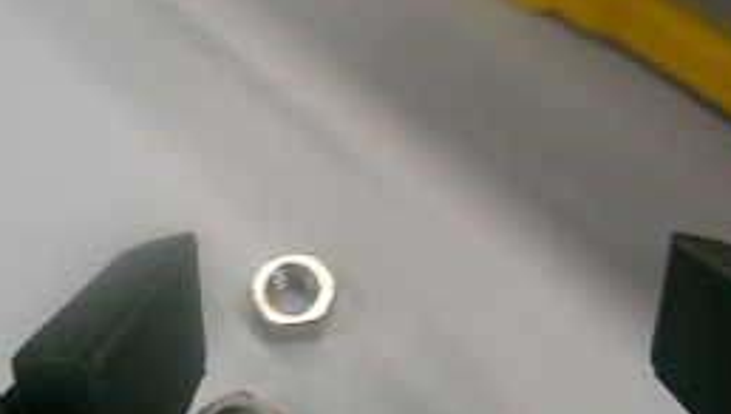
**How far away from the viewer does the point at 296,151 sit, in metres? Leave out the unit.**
0.20

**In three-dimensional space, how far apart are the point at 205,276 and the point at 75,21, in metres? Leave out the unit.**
0.12

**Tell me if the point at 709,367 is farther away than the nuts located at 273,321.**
no

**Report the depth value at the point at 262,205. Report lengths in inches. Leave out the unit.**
8

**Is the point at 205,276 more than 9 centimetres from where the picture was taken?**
yes

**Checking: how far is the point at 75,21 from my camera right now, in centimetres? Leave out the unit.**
23

